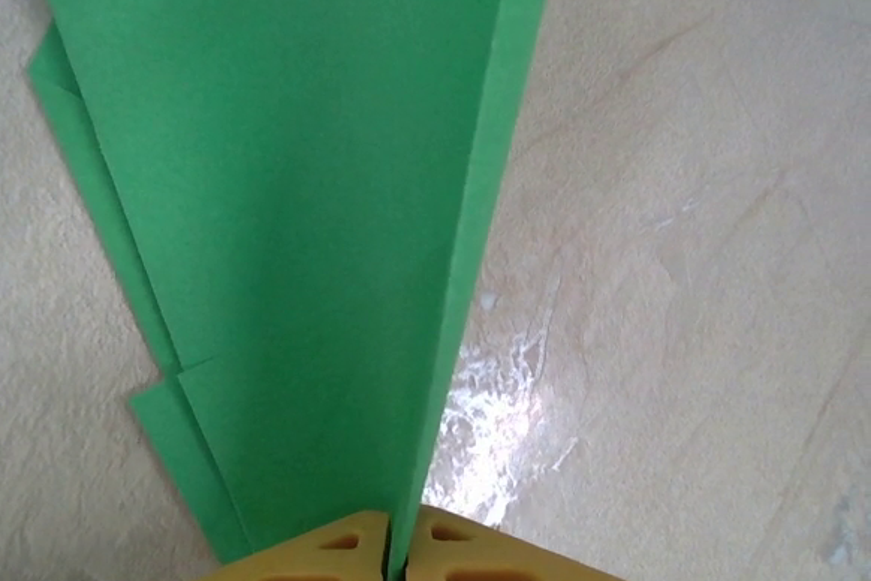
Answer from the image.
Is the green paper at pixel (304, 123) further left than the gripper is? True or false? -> True
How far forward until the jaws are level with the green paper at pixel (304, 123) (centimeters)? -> 3.2 centimeters
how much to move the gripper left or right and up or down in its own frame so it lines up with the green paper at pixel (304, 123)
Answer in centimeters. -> Left 1.5 centimeters / up 5.8 centimeters
